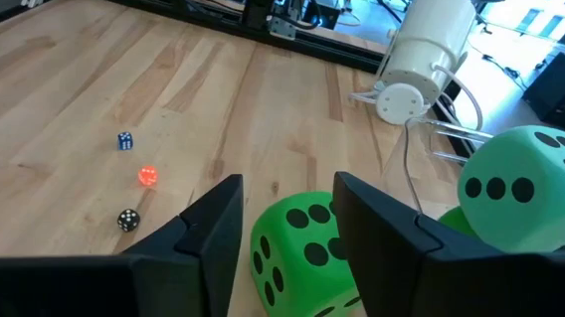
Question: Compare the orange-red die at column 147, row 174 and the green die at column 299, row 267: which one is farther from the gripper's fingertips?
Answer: the orange-red die

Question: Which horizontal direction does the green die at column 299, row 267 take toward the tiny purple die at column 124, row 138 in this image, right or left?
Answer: left

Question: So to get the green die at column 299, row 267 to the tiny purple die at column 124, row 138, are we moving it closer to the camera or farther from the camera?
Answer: farther

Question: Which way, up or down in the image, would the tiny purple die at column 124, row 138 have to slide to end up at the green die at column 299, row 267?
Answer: down

